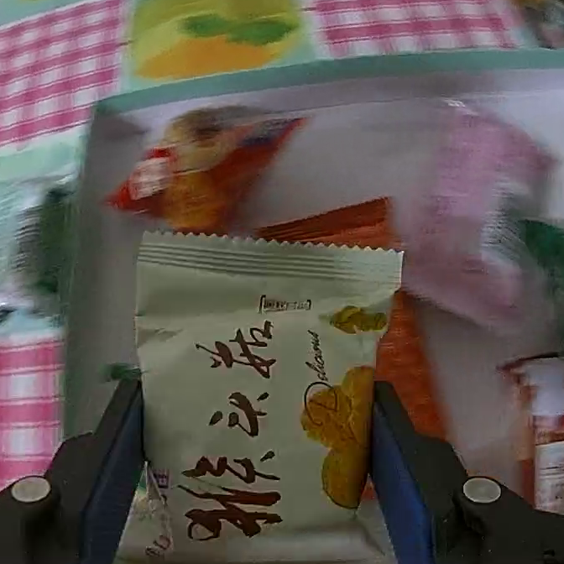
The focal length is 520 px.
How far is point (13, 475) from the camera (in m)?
0.199
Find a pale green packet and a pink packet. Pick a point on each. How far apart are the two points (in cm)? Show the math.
Pale green packet: at (256, 336), depth: about 11.0 cm
Pink packet: at (461, 237), depth: about 18.0 cm
Difference across the image: about 8.0 cm
Depth difference = 18.0 - 11.0 = 7.0 cm
Total distance = sqrt(difference across the image^2 + depth difference^2) = sqrt(8.0^2 + 7.0^2) = 10.6 cm
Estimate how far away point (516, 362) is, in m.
0.176
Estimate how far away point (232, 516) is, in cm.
9.4
